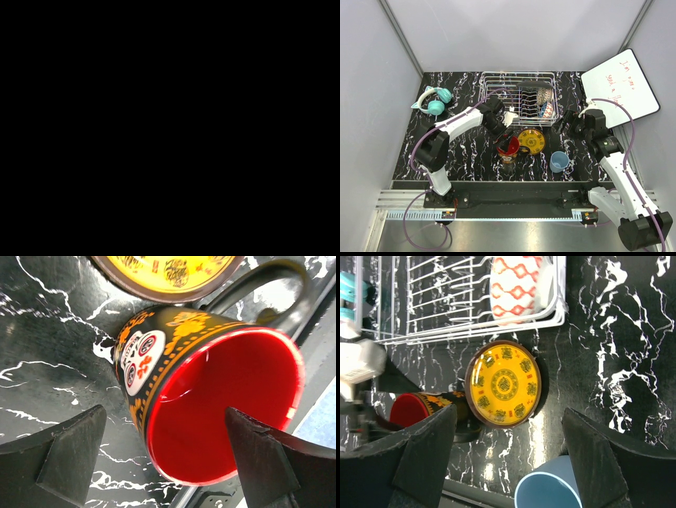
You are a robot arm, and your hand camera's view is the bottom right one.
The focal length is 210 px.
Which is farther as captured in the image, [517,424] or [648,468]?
[517,424]

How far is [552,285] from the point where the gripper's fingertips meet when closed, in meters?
0.169

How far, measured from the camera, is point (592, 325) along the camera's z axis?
29.3 cm

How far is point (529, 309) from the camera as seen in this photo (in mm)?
240

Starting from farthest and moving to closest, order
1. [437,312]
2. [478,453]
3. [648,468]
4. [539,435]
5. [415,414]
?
[437,312] > [478,453] > [415,414] > [539,435] > [648,468]

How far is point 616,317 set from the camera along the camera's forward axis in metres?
0.278

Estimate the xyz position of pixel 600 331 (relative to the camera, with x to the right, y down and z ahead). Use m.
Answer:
(0.127, -0.075, 0.288)

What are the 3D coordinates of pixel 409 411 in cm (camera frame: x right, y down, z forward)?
(-17.5, 4.8, 35.5)

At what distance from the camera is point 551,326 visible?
0.315 m

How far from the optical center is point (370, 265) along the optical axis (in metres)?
0.592

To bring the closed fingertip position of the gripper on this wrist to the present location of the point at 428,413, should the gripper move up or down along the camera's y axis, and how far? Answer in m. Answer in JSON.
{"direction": "down", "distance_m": 0.024}

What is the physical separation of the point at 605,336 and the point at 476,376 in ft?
0.747

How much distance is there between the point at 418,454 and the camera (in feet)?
0.294

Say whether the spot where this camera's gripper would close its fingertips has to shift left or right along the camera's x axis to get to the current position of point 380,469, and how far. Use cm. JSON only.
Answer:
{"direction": "left", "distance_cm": 3.9}

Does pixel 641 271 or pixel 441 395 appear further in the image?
pixel 441 395

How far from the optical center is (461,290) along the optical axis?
41.7 cm

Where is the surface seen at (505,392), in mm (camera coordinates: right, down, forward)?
(-8, 15, 360)

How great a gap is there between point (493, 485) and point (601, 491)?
1.092 feet

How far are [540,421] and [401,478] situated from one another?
272mm

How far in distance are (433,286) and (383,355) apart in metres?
0.274

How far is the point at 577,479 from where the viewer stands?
0.115m

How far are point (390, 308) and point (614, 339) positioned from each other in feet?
1.803

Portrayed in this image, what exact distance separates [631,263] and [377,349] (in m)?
0.343

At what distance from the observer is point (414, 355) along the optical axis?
1.605 ft

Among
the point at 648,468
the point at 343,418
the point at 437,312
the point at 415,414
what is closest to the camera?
the point at 648,468

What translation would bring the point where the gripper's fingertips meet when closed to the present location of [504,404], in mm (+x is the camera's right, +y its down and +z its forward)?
(-8, 16, 211)

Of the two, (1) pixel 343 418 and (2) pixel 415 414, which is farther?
(1) pixel 343 418
